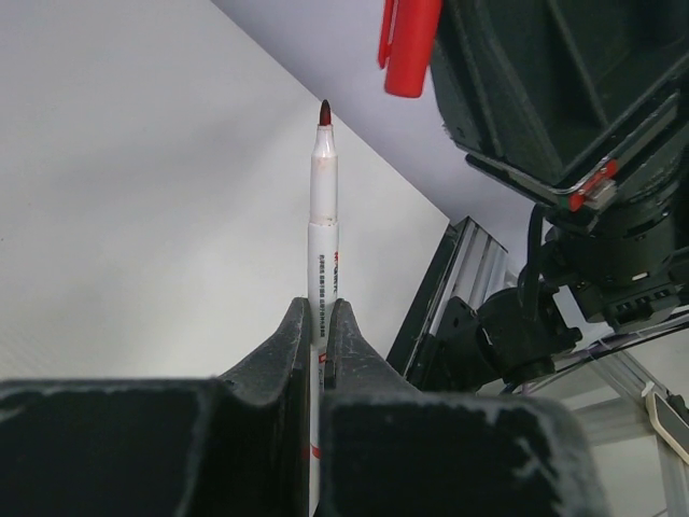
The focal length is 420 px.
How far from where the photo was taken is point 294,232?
0.475 meters

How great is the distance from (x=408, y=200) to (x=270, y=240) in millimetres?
265

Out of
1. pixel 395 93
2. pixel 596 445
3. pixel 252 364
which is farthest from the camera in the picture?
pixel 596 445

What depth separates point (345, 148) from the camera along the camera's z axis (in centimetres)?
61.6

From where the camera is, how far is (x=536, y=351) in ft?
1.233

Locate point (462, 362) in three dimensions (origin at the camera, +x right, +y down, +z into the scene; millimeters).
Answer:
(129, 109, 454)

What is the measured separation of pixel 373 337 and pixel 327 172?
0.353 m

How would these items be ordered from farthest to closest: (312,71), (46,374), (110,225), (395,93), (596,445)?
(596,445), (312,71), (110,225), (46,374), (395,93)

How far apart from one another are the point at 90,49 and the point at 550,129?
502mm

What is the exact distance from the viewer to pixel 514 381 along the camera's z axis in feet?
1.321

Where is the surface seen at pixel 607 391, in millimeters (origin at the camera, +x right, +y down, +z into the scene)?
(460, 226, 725)

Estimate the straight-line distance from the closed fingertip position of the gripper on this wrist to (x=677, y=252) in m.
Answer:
0.203

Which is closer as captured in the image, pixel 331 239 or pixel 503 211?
pixel 331 239

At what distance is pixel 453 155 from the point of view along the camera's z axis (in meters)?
0.655

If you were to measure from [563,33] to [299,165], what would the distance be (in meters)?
0.446

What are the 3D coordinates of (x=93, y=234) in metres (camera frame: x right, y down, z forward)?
(-0.209, -0.023, 0.349)

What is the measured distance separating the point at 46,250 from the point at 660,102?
0.383 m

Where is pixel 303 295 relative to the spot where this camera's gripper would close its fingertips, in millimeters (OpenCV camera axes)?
(-43, 17, 287)

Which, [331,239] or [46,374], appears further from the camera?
[46,374]

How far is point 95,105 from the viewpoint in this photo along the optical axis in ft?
1.366

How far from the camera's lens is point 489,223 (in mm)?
701

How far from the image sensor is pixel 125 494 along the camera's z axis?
0.096 feet

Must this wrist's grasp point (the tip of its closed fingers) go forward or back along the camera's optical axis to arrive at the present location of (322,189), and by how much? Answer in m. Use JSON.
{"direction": "back", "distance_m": 0.022}

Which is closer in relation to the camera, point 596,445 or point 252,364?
point 252,364

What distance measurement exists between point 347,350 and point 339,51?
629 millimetres

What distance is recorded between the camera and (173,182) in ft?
1.378

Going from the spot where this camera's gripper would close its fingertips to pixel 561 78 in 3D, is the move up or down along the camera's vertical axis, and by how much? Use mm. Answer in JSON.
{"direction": "up", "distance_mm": 73}
